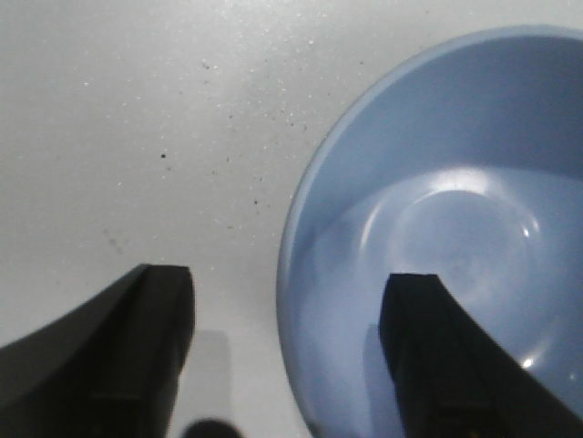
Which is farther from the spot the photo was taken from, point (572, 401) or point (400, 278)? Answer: Point (572, 401) is the farther one.
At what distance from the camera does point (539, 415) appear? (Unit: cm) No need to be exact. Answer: 7 centimetres or so.
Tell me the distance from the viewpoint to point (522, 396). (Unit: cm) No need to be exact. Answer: Estimated at 7 centimetres.
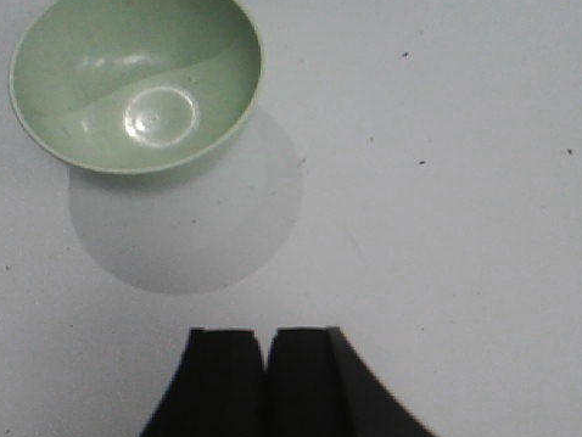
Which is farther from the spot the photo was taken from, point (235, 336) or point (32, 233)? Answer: Point (32, 233) is the farther one.
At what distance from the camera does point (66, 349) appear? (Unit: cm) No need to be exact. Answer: 31 centimetres or so.
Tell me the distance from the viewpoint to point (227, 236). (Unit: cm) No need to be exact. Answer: Estimated at 34 centimetres.
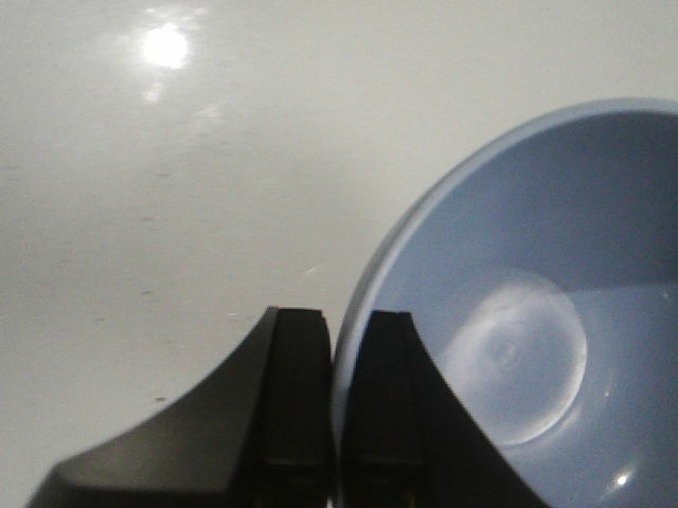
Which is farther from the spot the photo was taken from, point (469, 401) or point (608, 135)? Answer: Point (469, 401) is the farther one.
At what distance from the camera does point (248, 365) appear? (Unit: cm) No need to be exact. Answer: 9 centimetres or so.
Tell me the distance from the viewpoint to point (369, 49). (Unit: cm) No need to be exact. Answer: Estimated at 29 centimetres.
